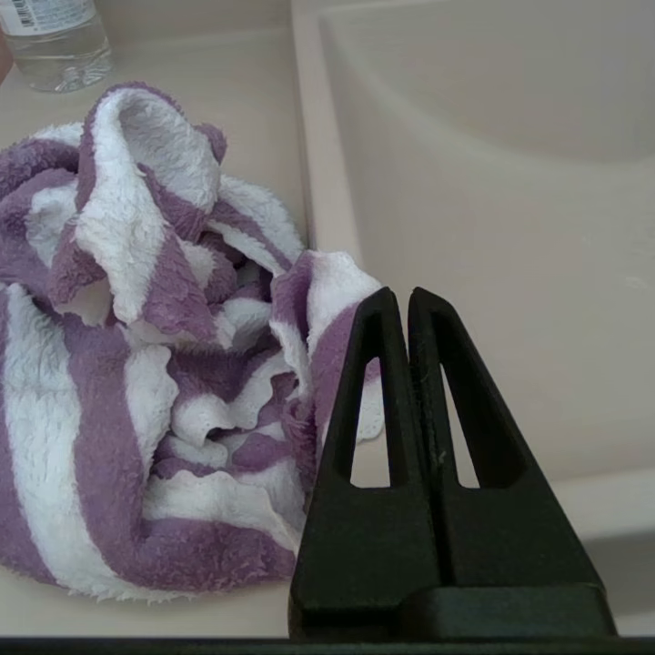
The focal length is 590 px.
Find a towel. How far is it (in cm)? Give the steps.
Pixel: (112, 363)
Edge pixels: (57, 585), (198, 125)
Size in pixels = sqrt((198 - 57)^2 + (585 - 125)^2) = 481 px
True size: about 14.5 cm
Distance from the camera = focal length * true size / size in pixels = 590 * 14.5 / 481 = 17.8 cm
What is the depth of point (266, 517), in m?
0.17
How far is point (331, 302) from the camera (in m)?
0.17
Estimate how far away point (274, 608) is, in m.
0.18
